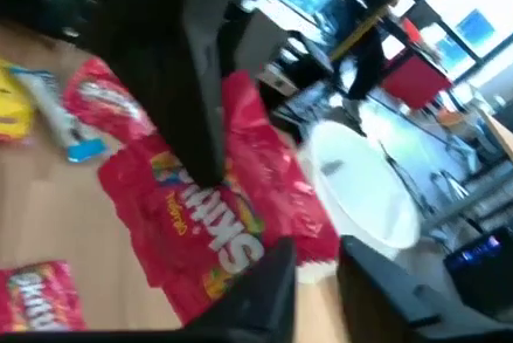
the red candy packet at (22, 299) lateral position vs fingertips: left: 16.5 cm
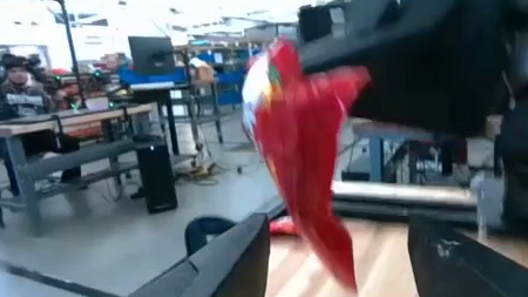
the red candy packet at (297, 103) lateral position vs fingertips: left: 1.3 cm
